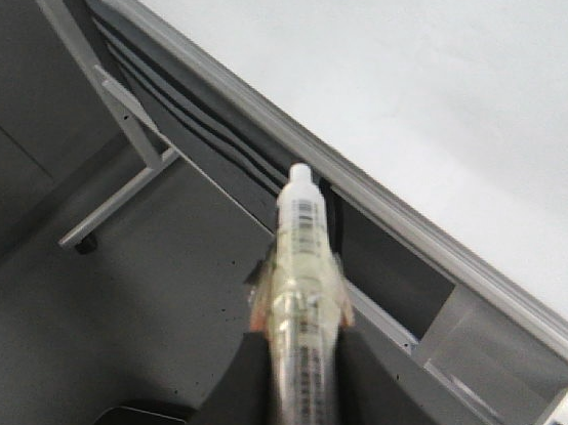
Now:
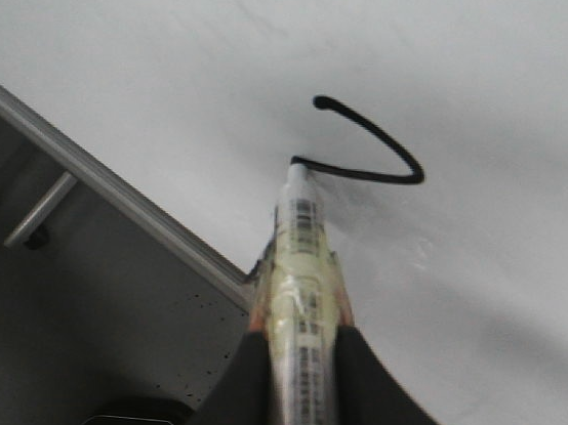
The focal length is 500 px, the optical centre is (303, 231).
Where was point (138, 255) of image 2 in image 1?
[175, 268]
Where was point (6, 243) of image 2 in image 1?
[59, 245]
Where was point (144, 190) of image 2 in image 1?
[260, 83]
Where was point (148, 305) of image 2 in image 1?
[177, 315]
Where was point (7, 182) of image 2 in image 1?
[71, 191]
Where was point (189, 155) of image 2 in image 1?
[302, 44]
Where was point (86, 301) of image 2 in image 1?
[122, 305]
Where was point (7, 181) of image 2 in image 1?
[71, 190]
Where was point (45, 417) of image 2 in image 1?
[66, 409]
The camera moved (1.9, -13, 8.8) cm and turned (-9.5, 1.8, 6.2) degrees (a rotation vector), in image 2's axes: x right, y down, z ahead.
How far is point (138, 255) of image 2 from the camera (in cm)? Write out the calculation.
Same point in image 1: (175, 268)
Lens distortion: small
Corrected for the turn = (175, 268) rotated by (9.5, -1.8, -6.2) degrees = (159, 200)
Shift in y = 200 - 255 = -55 px
Pixels from centre = 200 - 231 = -31 px
Depth = (focal length × move down - pixels from centre × move ahead) / shift = (500 × (-13) - (-31) × 8.8) / (-55) = (-6500 - (-272.8)) / (-55) = -6227.2 / (-55) = 113.2 cm
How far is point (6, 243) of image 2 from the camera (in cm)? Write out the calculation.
Same point in image 1: (59, 245)
Lens distortion: small
Corrected for the turn = (59, 245) rotated by (9.5, -1.8, -6.2) degrees = (37, 189)
Shift in y = 189 - 243 = -54 px
Pixels from centre = 189 - 231 = -42 px
Depth = (focal length × move down - pixels from centre × move ahead) / shift = (500 × (-13) - (-42) × 8.8) / (-54) = (-6500 - (-369.6)) / (-54) = -6130.4 / (-54) = 113.5 cm
